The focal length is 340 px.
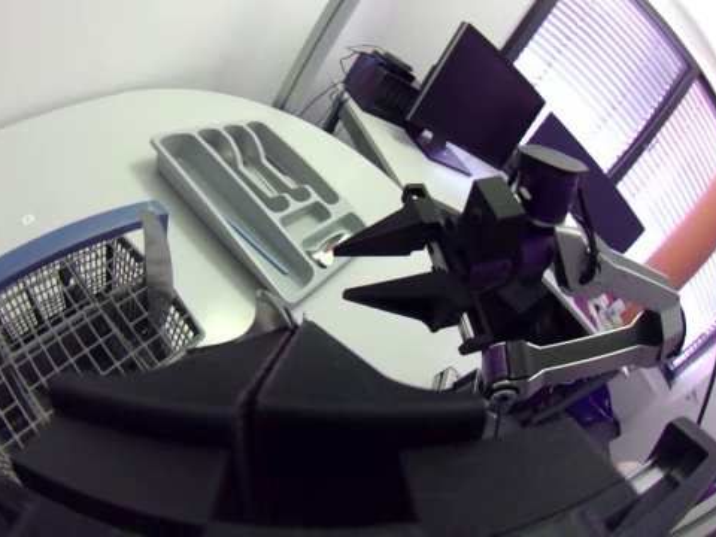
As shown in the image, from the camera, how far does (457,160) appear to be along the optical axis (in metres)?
1.54

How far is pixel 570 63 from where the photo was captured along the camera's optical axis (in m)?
1.67

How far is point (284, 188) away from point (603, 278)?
546 millimetres

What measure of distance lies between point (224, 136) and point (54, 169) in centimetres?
32.0

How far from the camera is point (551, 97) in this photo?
185.7cm

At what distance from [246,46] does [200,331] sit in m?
0.98

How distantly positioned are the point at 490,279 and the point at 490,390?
0.732 feet

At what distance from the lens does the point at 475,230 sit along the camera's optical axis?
251 millimetres

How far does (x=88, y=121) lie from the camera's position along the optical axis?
1.469 ft

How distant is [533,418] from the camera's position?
1784mm

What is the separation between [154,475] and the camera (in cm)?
3.1

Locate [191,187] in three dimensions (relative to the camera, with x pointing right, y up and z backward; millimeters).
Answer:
(-238, 116, -435)

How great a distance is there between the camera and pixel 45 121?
380mm

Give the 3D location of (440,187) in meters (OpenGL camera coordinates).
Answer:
(0.305, 0.288, -1.179)

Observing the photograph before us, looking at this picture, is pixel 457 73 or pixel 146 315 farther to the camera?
pixel 457 73

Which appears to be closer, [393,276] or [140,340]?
[140,340]

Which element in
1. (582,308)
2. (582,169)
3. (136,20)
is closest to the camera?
(582,169)

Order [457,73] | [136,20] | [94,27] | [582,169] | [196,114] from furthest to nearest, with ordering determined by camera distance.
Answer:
[457,73]
[196,114]
[136,20]
[94,27]
[582,169]

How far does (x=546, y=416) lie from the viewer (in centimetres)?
173.5

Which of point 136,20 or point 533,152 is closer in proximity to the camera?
point 533,152

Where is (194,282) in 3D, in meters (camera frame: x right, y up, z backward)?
(-0.215, -0.021, -0.412)

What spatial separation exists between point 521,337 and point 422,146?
1.41m

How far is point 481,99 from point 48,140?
140.0cm
